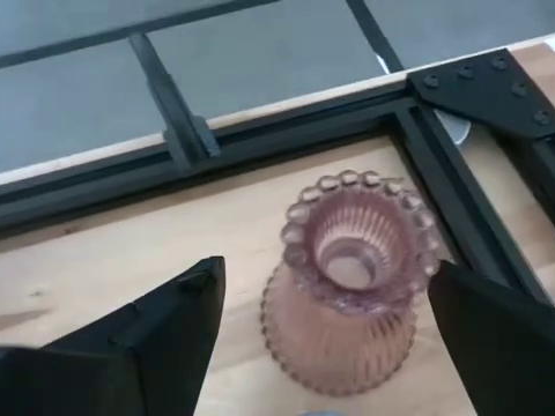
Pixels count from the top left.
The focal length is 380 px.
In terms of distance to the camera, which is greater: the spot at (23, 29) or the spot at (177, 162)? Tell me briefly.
The spot at (23, 29) is further away.
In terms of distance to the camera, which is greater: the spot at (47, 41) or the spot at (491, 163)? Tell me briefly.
The spot at (47, 41) is further away.
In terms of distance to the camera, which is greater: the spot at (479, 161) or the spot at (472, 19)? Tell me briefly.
The spot at (472, 19) is further away.
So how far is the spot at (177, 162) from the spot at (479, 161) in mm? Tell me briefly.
Roughly 161 mm.
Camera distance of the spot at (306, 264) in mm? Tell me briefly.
Depth: 94 mm.
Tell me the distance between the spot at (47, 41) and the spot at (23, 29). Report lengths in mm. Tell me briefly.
About 155 mm.
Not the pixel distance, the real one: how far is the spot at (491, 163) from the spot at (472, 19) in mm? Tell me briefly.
Roughly 1496 mm in a straight line.
